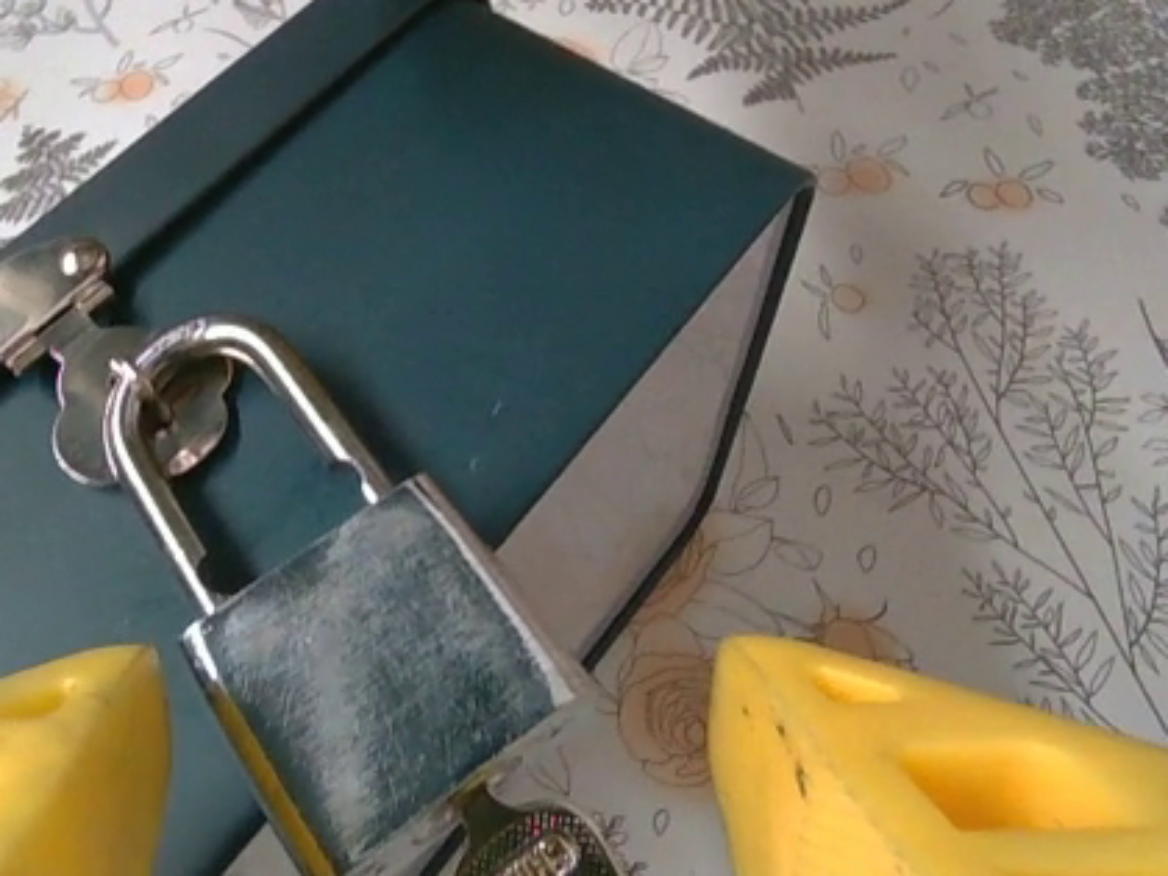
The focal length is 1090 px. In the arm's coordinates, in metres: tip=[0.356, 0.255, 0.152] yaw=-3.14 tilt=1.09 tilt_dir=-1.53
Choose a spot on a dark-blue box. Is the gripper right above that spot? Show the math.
Dark-blue box: pixel (474, 209)
Where the gripper would land: (439, 693)
Offset right in the picture ≈ 0.004 m
Offset up in the picture ≈ 0.065 m
Picture right, in the arm's axes = (cos(yaw), sin(yaw)) = (cos(-3.14), sin(-3.14)) = (-1.000, -0.002)
Picture up, in the arm's axes = (-sin(yaw), cos(yaw)) = (0.002, -1.000)
Move = offset right * picture right + offset up * picture up = 0.004 * (-1.000, -0.002) + 0.065 * (0.002, -1.000) = (-0.004, -0.065) m
Target = tip + move = (0.356, 0.255) + (-0.004, -0.065) = (0.352, 0.190) m
Distance to move = sqrt((-0.004)^2 + (-0.065)^2) = 0.065 m
Lined up (within 0.02 m)? 0.065 >= 0.02, so no
